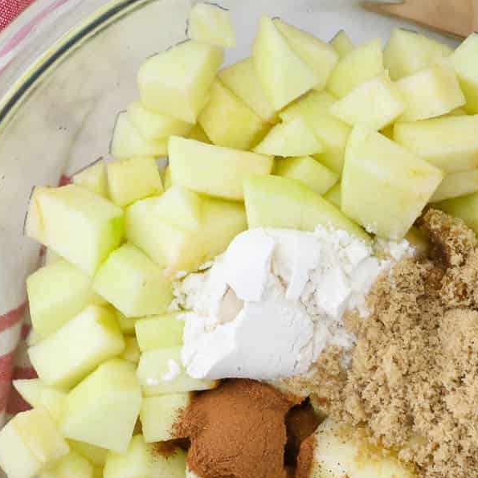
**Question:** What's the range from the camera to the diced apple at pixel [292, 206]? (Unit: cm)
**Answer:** 45.3 cm

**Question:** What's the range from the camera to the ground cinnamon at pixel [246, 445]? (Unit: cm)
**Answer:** 44.8 cm

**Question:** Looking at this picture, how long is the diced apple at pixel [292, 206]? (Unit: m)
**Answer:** 0.034 m

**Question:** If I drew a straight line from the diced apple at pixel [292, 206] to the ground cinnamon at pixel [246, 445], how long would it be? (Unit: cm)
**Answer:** 6.7 cm

